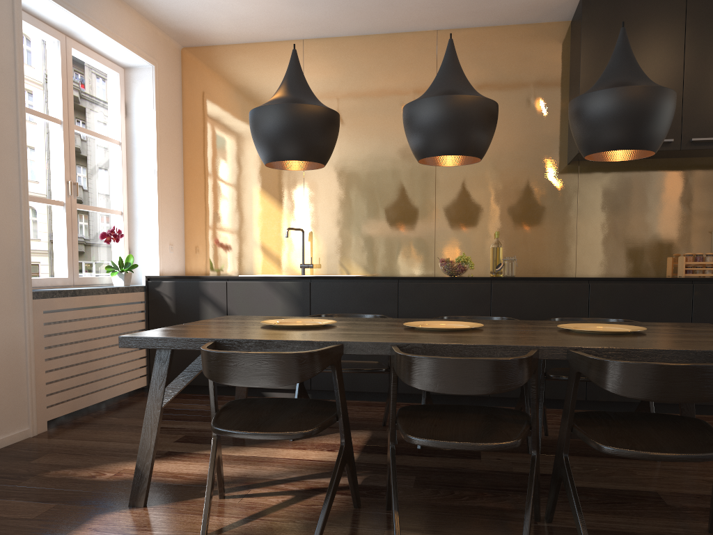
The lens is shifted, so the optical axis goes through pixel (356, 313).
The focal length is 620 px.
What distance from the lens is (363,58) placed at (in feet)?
16.0

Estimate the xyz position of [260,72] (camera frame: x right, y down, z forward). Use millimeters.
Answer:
(-786, -1983, 5052)

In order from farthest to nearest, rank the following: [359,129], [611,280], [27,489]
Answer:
[359,129] → [611,280] → [27,489]

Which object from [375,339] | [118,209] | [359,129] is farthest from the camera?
[118,209]

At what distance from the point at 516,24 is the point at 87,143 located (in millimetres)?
49123

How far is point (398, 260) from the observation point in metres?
4.95

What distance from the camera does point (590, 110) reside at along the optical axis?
2435 mm

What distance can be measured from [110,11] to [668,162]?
4.09 m

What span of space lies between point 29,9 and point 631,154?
3.50m

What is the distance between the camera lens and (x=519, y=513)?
2383mm

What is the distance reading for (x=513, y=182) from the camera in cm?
475

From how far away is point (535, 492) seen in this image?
2242mm

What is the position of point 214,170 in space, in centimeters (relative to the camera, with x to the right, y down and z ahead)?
(-119, -121, 518)

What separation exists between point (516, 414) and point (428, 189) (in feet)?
9.60

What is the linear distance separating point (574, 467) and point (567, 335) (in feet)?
2.73

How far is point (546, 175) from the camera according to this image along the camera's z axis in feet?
15.4

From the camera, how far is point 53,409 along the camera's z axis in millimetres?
3630

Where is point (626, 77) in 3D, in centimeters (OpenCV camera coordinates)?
(106, -93, 243)

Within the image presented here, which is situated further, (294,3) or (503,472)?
(294,3)

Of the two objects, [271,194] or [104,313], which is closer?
[104,313]

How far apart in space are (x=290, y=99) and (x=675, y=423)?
1967 millimetres

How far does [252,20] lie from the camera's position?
15.1 ft

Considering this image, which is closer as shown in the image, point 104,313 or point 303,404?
point 303,404
